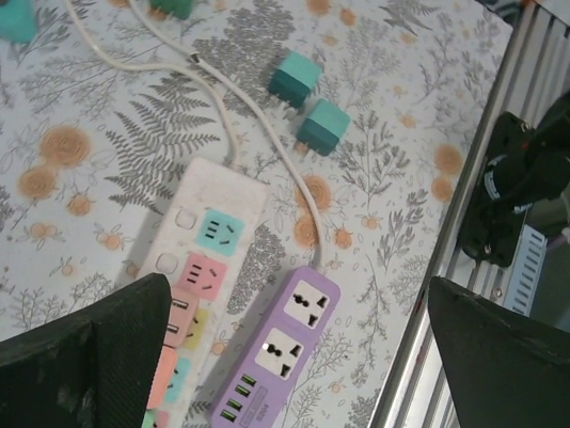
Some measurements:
If this photo were flipped upside down, would the white power strip seen at (199, 249) appear below the purple power strip seen at (251, 398)?

Yes

From the camera's point of view, which way should the gripper move to reach the white power strip seen at (199, 249), left or right?

Left

